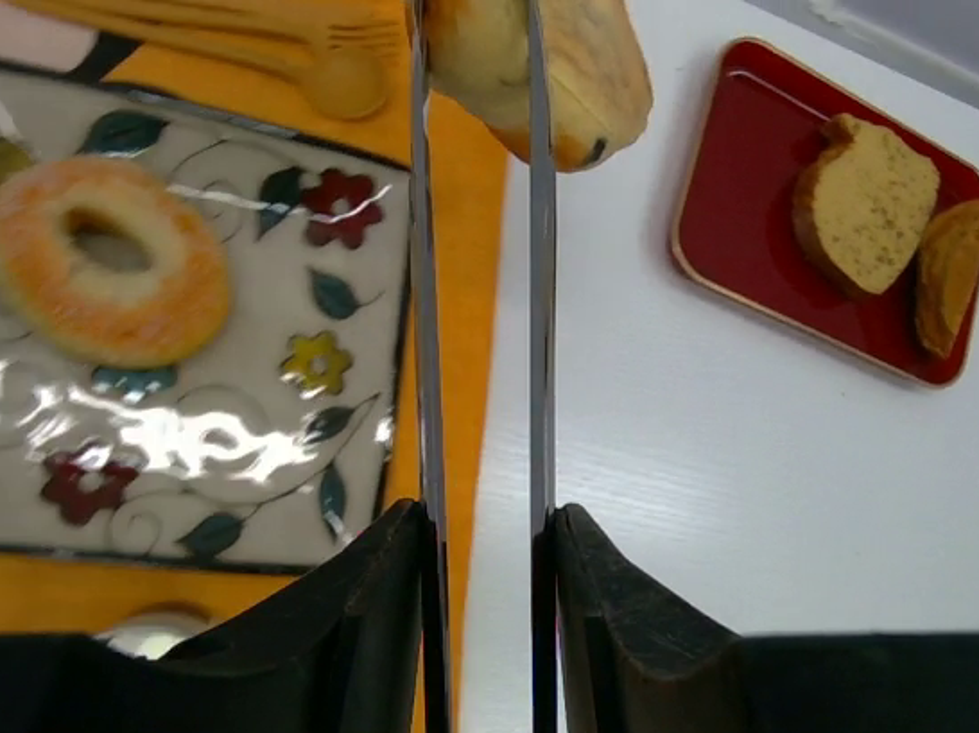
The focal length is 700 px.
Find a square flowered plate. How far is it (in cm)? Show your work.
Position in the image: (237, 457)
Endpoints: (140, 558), (181, 103)
Span in the image = sqrt((181 - 140)^2 + (558 - 103)^2) = 457 px
Real span: about 21.3 cm
Depth = focal length * real span / span in the image = 700 * 21.3 / 457 = 32.6 cm
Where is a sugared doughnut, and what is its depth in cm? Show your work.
Position in the image: (113, 318)
Endpoints: (46, 336), (164, 189)
Span in the image = sqrt((164 - 46)^2 + (336 - 189)^2) = 189 px
Real span: about 7.9 cm
Depth = focal length * real span / span in the image = 700 * 7.9 / 189 = 29.3 cm
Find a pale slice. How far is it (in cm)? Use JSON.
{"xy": [866, 196], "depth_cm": 44.7}
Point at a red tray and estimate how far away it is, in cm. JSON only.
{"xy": [732, 241], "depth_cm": 44.0}
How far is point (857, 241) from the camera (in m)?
0.44
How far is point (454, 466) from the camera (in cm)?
36.8
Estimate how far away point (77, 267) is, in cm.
28.5
